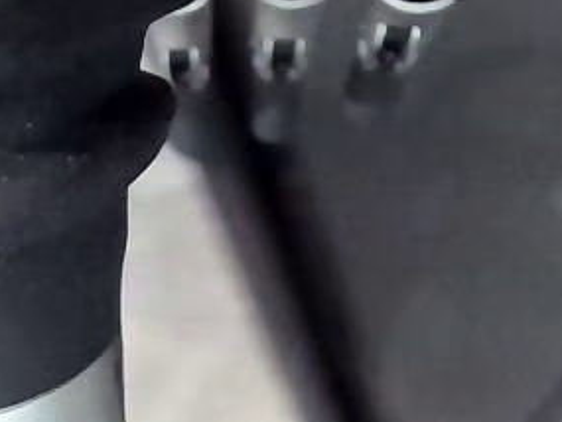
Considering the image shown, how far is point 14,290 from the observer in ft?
0.193

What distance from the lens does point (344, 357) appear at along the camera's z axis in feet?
0.576

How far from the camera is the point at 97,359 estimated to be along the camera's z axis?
0.071 meters

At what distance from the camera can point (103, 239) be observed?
65 mm

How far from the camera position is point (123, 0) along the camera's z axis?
0.167 feet

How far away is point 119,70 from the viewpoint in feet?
0.184

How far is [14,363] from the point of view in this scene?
0.207ft

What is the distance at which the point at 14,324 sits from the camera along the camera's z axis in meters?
0.061

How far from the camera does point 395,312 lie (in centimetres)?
18.8
